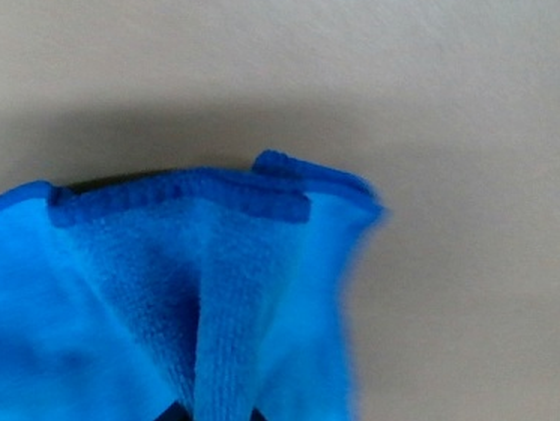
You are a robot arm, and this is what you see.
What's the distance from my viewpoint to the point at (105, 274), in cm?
I'd say 15.2 cm.
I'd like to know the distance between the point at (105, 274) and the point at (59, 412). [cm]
The distance is about 5.9 cm.
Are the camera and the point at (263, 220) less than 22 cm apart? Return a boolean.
True
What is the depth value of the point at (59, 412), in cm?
The depth is 17.9 cm.
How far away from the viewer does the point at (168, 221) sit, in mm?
That's 149 mm.
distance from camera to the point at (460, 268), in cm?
Roughly 19.5 cm.
